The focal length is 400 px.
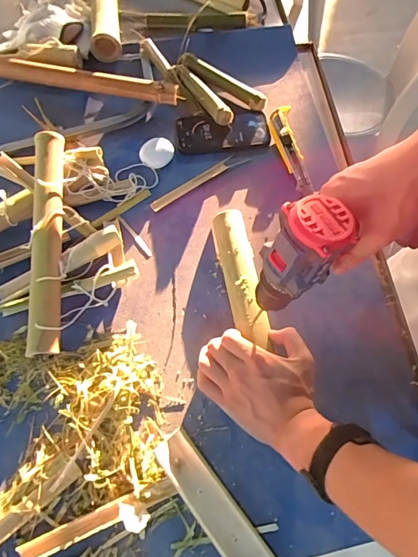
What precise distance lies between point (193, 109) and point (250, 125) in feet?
0.32

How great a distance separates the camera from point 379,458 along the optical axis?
0.32 metres

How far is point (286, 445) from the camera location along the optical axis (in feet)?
1.29

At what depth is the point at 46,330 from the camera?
48.0 cm

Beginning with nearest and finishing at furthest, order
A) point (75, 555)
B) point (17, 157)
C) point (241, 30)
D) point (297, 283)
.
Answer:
point (297, 283), point (75, 555), point (17, 157), point (241, 30)

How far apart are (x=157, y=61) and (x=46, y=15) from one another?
9.04 inches

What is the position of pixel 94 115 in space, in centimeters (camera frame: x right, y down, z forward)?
(-19.7, -28.1, 68.4)

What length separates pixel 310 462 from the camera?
1.185ft

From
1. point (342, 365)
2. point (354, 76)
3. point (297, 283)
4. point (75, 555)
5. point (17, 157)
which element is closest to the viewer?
point (297, 283)

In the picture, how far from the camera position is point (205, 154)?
2.089 ft

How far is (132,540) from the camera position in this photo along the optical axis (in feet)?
1.35

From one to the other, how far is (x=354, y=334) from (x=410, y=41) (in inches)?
43.86

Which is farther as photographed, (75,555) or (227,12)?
(227,12)

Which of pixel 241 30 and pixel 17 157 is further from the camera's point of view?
pixel 241 30

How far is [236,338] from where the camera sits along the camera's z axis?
0.45 meters

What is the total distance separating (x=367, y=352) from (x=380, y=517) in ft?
0.81

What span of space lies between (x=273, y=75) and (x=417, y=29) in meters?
0.75

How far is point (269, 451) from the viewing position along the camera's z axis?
17.54 inches

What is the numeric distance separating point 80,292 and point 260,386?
0.855ft

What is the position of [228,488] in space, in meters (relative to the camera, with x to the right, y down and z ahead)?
(0.021, 0.227, 0.428)

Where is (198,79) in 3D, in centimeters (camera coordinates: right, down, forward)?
(-1.8, -34.6, 69.0)

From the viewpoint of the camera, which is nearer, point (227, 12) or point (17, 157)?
point (17, 157)

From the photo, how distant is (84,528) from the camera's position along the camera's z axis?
40.9 centimetres
